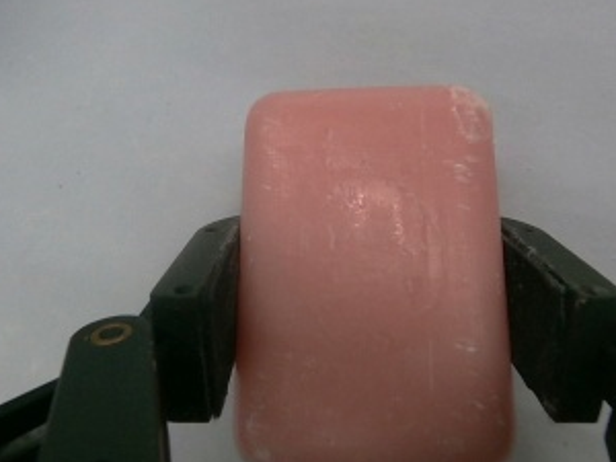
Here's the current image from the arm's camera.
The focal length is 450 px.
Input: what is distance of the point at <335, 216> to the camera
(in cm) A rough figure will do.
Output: 8cm
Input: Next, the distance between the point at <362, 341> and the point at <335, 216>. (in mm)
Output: 22mm
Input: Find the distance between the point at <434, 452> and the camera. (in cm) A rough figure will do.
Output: 7cm
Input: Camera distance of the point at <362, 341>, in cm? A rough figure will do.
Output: 8cm
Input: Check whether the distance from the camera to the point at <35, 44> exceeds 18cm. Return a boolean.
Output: False
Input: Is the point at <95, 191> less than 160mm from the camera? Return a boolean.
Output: True
